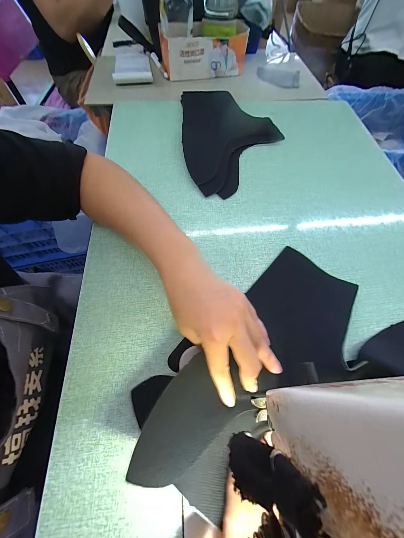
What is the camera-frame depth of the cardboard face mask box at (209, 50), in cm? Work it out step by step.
Edges: (161, 53), (247, 44)
Real span across the line of sight: about 20.9 cm
Span in pixels = sqrt((247 - 161)^2 + (53 - 44)^2) = 86 px
Focal length: about 210 px
Depth = focal length * real span / span in pixels = 210 * 20.9 / 86 = 51.0 cm
